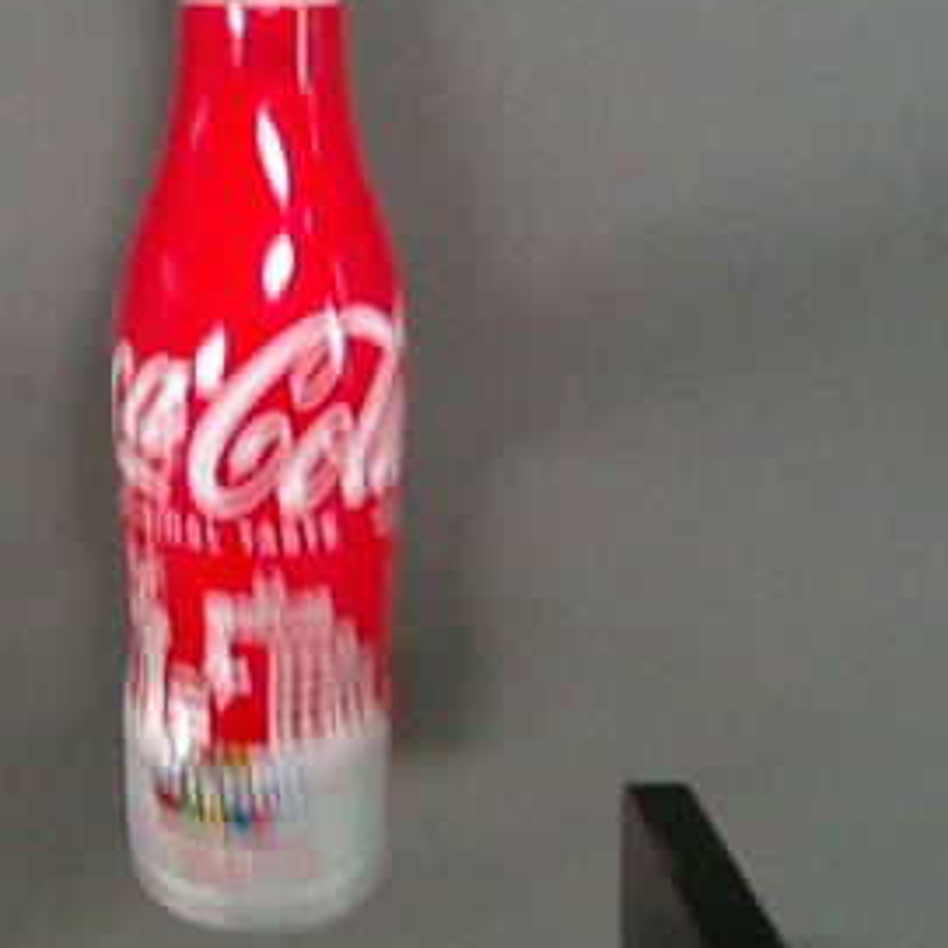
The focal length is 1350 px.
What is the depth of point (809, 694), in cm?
29.0
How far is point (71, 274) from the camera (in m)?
0.259
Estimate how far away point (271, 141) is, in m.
0.210
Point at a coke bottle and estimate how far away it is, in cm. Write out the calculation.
Pixel: (257, 400)
Endpoints: (113, 397), (404, 397)
Size in pixels = 404 − 113 = 291 px
Physical size ≈ 4.8 cm
Depth = focal length × physical size ÷ size in pixels = 1350 × 4.8 ÷ 291 = 22.3 cm
